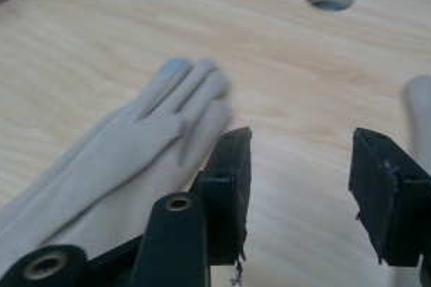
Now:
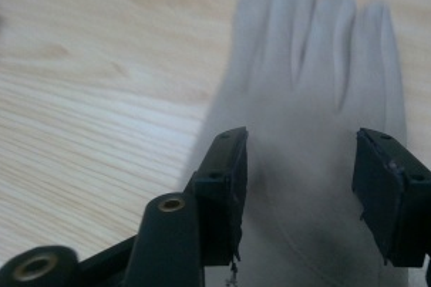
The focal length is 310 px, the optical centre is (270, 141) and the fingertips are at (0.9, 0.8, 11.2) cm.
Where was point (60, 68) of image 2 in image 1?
[283, 125]
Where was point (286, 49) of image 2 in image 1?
out of view
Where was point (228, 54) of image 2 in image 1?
[406, 125]
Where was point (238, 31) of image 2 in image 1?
[415, 109]
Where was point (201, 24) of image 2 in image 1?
[379, 100]
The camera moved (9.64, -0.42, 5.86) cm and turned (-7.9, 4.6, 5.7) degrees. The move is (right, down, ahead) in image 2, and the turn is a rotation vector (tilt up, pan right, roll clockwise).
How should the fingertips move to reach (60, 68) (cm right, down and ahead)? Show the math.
Same point in image 1: (283, 125)
Lens distortion: small
Without the rotation = (283, 125) rotated by (7.9, -4.6, -5.7) degrees = (254, 82)
Parallax in x = 254 − 60 = 194 px
Pixels from centre = 254 − 270 = -16 px
Depth = (focal length × move right − pixels from centre × move ahead) / parallax = (310 × 9.64 − (-16) × 5.86) / 194 = (2988.4 − (-93.76)) / 194 = 3082.16 / 194 = 15.9 cm
Right of the camera = (x − centre x) × depth / focal length = (60 − 270) × 15.9 / 310 = -10.8 cm
Down from the camera = (y − centre y) × depth / focal length = (68 − 141) × 15.9 / 310 = -3.7 cm
Offset = (right, down, depth) − fingertips = (-10.8, -3.7, 15.9) − (0.9, 0.8, 11.2) = (-11.7, -4.5, 4.7) cm
Between the fingers? no
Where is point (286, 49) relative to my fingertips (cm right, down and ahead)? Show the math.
Same point in image 1: out of view, so can't triangulate
Depth ≈ 16.3 cm
Right of the camera = (x − centre x) × depth / focal length = (286 − 270) × 16.3 / 310 = 0.8 cm
Down from the camera = (y − centre y) × depth / focal length = (49 − 141) × 16.3 / 310 = -4.8 cm
Offset = (right, down, depth) − fingertips = (0.8, -4.8, 16.3) − (0.9, 0.8, 11.2) = (-0.1, -5.6, 5.1) cm
Between the fingers? no
